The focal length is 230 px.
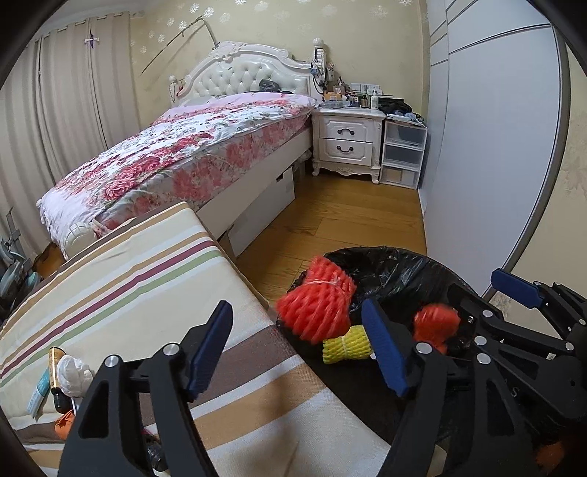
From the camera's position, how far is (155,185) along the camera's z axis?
52.6cm

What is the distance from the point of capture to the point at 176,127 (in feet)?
3.672

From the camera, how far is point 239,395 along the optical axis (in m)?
0.119

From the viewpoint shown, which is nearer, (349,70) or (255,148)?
(255,148)

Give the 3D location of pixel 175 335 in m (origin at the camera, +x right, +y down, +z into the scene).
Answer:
(-0.097, 0.071, 0.152)

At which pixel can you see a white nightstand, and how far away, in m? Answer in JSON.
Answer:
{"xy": [347, 143], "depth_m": 1.498}

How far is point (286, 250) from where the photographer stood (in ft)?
3.798

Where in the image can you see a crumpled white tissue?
(73, 371)

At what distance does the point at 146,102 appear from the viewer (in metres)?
2.103

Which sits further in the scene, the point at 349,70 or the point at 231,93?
the point at 231,93

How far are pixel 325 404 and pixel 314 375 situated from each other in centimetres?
2.2

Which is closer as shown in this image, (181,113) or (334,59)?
(334,59)

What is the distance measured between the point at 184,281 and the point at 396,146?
167.9cm

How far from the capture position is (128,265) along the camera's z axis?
21.4 cm

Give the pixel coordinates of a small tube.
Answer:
[40, 393]

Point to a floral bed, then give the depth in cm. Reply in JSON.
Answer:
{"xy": [183, 154], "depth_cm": 62.1}

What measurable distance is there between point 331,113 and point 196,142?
1099mm

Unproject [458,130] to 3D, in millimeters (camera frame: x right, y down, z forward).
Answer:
(680, -489, 672)

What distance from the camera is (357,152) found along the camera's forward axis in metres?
1.517

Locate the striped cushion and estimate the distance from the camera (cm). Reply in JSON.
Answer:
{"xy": [147, 275], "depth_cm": 20.0}

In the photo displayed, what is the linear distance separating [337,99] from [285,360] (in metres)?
1.891

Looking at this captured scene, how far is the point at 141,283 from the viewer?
192 mm

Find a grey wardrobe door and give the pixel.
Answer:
(495, 147)
